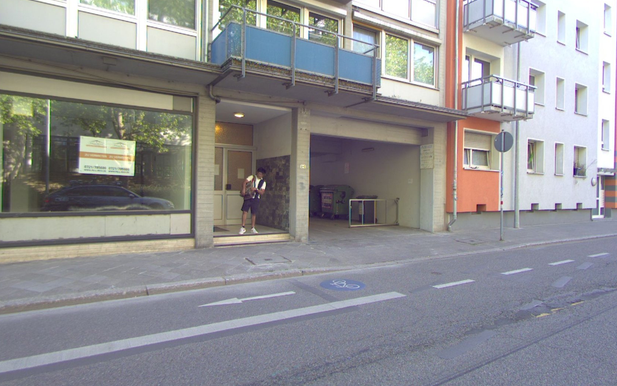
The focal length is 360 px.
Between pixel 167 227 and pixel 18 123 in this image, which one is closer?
pixel 167 227

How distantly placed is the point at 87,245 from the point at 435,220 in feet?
33.1

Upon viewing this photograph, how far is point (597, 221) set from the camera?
16424 mm

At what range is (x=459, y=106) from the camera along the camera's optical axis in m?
12.6

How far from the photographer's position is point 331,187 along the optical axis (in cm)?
1519

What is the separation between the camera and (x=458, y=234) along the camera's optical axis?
1149cm

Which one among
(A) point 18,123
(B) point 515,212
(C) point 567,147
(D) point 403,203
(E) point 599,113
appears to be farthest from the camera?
(E) point 599,113

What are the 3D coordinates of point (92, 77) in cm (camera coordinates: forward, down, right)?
(705, -220, -430)

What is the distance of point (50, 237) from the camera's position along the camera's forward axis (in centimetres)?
672

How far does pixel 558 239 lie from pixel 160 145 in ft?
42.1

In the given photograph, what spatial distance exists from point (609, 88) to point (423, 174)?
14.0m

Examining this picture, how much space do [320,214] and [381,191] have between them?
2978 mm

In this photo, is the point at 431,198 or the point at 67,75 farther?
the point at 431,198

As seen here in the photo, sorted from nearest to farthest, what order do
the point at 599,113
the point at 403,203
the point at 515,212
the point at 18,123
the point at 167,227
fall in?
1. the point at 167,227
2. the point at 18,123
3. the point at 403,203
4. the point at 515,212
5. the point at 599,113

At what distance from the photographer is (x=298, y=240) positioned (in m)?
9.38

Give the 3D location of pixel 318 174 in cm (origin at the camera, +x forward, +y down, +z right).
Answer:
(1810, -89, 49)

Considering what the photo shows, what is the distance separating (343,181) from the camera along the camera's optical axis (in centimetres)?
1645

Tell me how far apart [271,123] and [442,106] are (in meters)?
5.17

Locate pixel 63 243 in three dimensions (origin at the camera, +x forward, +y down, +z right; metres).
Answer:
(6.79, 0.93, -4.67)

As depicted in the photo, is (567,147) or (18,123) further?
(567,147)

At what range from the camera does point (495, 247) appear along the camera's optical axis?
10.1 m

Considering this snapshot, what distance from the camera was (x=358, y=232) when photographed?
1078cm

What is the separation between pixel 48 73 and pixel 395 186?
11.0 metres
